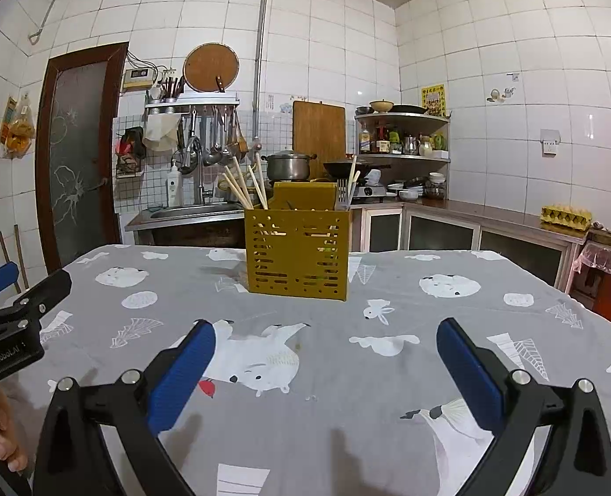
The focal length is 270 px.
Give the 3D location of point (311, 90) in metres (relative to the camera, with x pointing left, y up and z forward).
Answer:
(-0.030, 1.148, 1.739)

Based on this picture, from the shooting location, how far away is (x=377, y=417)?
17.9 cm

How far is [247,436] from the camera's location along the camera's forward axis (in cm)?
16.4

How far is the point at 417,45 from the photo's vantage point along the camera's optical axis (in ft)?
5.749

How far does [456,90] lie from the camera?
1.576 m

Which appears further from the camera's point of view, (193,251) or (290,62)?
(290,62)

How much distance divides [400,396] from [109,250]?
2.341 feet

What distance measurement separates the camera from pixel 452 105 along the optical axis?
164.9 centimetres

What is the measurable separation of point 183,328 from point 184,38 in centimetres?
185.6

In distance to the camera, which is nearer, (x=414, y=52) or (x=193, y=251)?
(x=193, y=251)

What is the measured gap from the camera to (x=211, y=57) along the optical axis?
1.351 m

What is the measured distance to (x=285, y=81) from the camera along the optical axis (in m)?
1.638

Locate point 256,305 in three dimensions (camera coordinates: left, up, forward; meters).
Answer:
(0.070, -0.081, 0.371)

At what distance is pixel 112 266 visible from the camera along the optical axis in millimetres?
480

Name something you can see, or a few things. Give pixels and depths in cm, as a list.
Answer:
- chopsticks (240, 188): 37.7 cm
- yellow caddy (297, 256): 38.7 cm
- desk (412, 392): 20.0 cm
- fork (343, 193): 43.1 cm

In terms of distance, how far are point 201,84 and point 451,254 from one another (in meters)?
1.665

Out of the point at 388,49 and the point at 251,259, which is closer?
the point at 251,259

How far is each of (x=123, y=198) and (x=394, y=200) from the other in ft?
5.607
